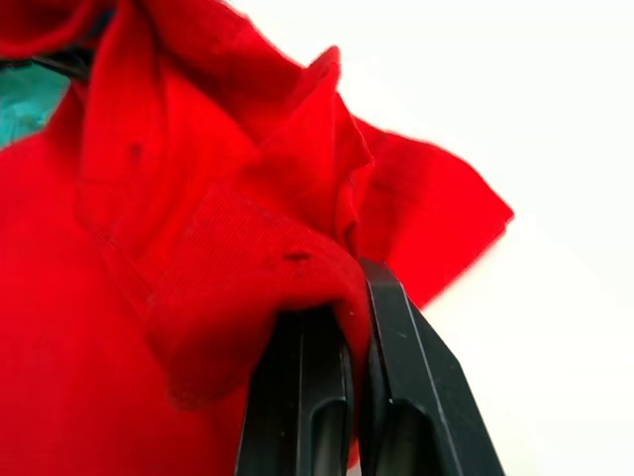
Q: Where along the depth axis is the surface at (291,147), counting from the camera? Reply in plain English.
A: The surface at (291,147) is at a depth of 9.4 cm.
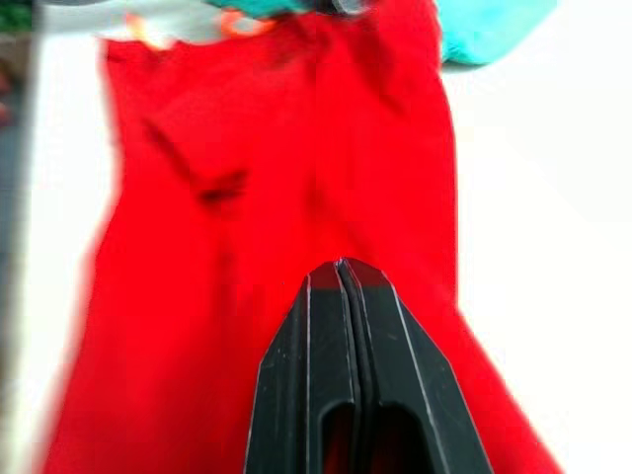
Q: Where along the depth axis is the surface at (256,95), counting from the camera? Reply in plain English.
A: The surface at (256,95) is at a depth of 20.3 cm.
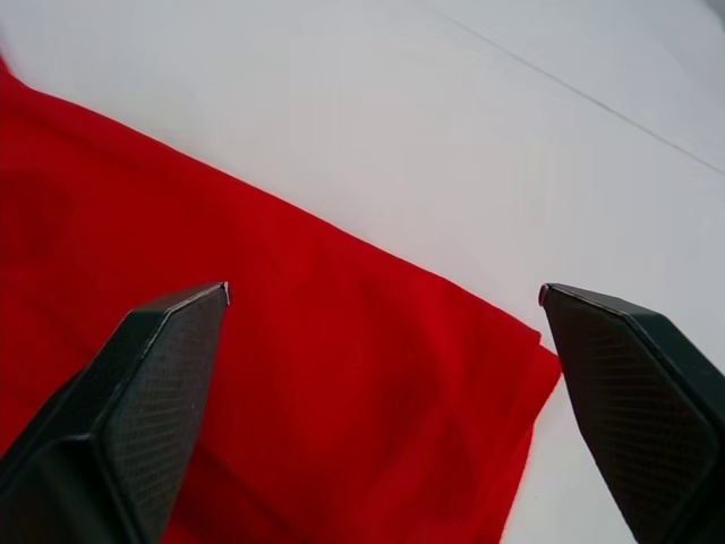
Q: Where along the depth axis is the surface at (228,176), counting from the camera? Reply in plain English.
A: The surface at (228,176) is at a depth of 20.1 cm.
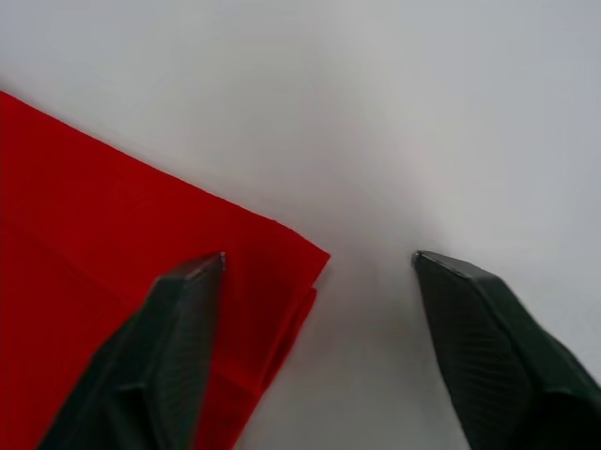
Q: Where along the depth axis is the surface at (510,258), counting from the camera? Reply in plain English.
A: The surface at (510,258) is at a depth of 9.9 cm.
